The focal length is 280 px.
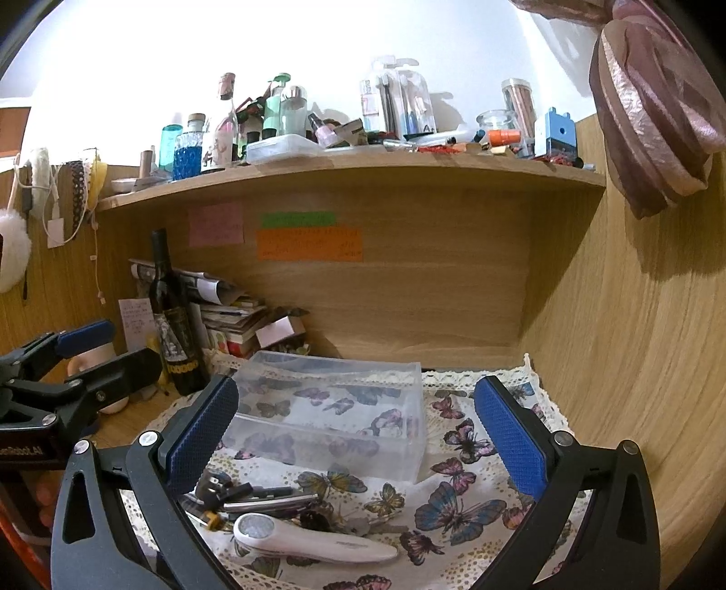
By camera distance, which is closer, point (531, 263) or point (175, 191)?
point (175, 191)

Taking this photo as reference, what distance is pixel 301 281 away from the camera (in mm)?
526

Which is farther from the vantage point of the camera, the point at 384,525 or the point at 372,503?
the point at 372,503

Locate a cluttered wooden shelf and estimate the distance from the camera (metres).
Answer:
(363, 163), 0.249 metres

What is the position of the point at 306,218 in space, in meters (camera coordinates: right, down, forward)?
(-0.091, -0.150, 0.488)

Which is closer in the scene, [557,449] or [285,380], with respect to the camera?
[557,449]

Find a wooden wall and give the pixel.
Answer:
(635, 363)

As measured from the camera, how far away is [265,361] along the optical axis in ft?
1.428

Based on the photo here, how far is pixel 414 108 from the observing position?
37.2 cm

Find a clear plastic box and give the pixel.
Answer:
(331, 417)

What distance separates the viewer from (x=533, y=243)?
1.374 feet

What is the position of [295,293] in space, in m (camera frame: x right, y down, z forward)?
(-0.117, -0.014, 0.535)

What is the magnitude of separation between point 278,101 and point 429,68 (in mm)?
291

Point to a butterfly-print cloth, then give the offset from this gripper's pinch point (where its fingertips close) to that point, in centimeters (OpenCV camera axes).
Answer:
(458, 504), offset (10.9, 18.1, 9.8)

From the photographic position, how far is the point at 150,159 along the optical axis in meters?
0.328

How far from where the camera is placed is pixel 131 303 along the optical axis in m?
0.408

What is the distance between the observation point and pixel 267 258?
1.715ft

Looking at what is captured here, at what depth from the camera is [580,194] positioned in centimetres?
26.0

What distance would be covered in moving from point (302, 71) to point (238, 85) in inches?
5.93

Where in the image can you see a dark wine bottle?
[175,317]

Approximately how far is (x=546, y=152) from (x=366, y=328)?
430 mm

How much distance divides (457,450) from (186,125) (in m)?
0.598
